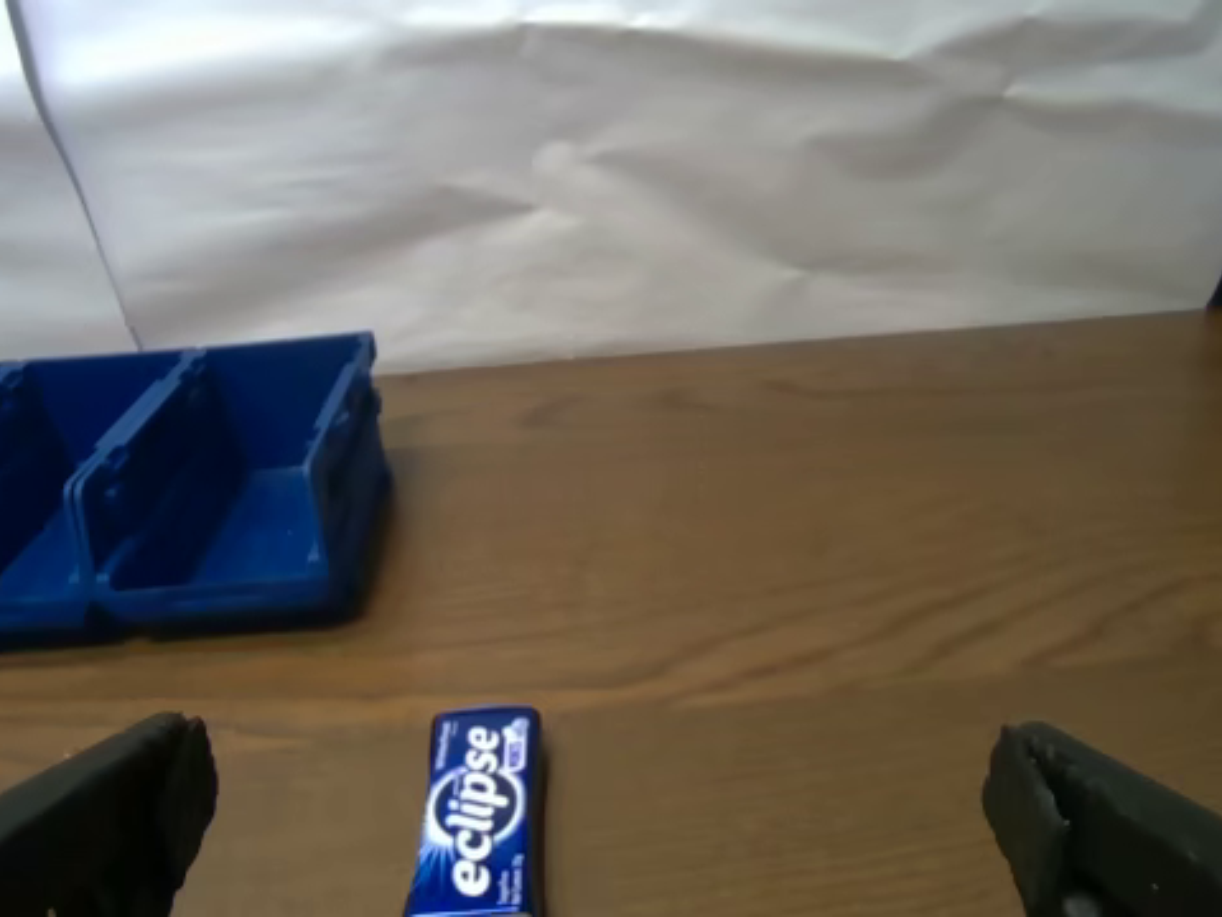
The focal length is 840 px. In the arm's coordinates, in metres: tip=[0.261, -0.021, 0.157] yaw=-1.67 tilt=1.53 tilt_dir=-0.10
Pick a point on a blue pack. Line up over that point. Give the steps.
Blue pack: at (487, 780)
Spot straight below the gripper: below the picture
Gap right in the picture ≈ -0.049 m
Gap up in the picture ≈ 0.104 m
Picture right, in the arm's axes = (cos(yaw), sin(yaw)) = (cos(-1.67), sin(-1.67)) = (-0.099, -0.995)
Picture up, in the arm's axes = (-sin(yaw), cos(yaw)) = (0.995, -0.099)
Move = gap right * picture right + gap up * picture up = -0.049 * (-0.099, -0.995) + 0.104 * (0.995, -0.099) = (0.108, 0.038) m
Target = tip + move = (0.261, -0.021) + (0.108, 0.038) = (0.369, 0.017) m
Length of the move = sqrt(0.108^2 + 0.038^2) = 0.114 m
Already lined up (within 0.02 m)? 0.114 >= 0.02, so no
